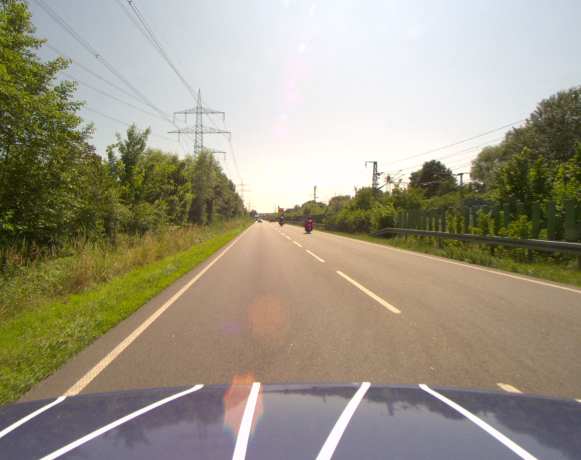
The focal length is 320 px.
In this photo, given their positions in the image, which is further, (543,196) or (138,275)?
(543,196)

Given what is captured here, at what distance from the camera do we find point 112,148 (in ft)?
62.2

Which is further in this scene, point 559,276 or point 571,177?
point 571,177

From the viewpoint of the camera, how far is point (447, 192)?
72.4 metres

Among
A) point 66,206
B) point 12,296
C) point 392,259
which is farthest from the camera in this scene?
point 392,259

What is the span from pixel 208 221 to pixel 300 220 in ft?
94.4

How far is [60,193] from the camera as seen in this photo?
29.5 feet

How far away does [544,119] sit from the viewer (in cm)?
4998

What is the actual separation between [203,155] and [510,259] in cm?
2578

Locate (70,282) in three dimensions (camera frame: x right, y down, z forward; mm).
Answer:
(-5124, 1216, 7049)

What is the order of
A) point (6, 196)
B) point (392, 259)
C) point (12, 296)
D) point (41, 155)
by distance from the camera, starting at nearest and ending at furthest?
point (12, 296) < point (6, 196) < point (41, 155) < point (392, 259)

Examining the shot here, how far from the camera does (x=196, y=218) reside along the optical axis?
30585 mm

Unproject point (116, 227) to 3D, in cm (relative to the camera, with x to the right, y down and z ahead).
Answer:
(-862, -11, 1510)

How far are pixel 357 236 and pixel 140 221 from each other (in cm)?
1542

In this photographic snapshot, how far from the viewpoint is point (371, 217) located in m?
29.7

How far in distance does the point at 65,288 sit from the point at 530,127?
6320cm

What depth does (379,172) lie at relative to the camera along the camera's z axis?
4864cm

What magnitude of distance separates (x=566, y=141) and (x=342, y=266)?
172 feet

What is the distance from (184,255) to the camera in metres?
14.5

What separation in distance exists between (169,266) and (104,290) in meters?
3.12

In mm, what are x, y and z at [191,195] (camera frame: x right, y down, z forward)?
(-8823, -3049, 27639)

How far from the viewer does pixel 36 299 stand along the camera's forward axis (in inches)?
238
